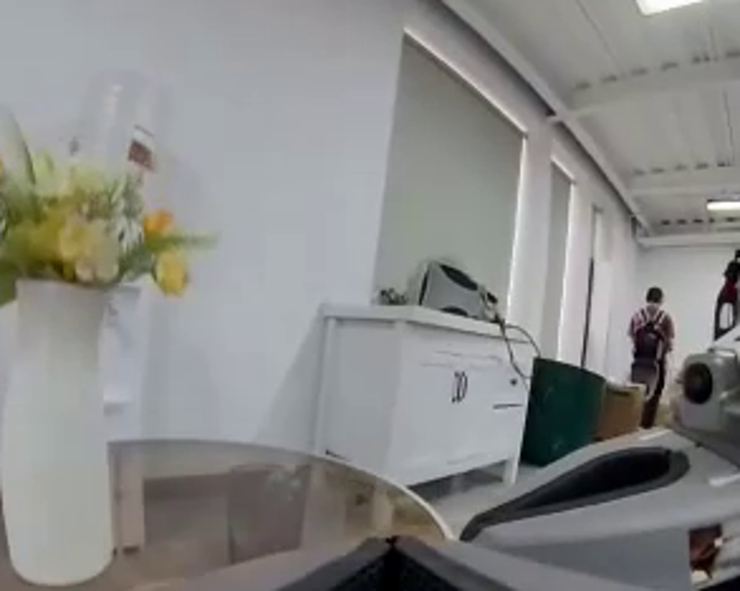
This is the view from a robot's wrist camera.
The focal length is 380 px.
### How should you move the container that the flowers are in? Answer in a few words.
Grip gently and keep it upright.

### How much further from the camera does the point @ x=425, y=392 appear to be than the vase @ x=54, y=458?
1.14 m

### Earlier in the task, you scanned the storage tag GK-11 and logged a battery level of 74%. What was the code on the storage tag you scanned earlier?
The storage tag's code was GK-11.

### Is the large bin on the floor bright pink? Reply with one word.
No

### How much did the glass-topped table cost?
I can't tell the table's price from a photo.

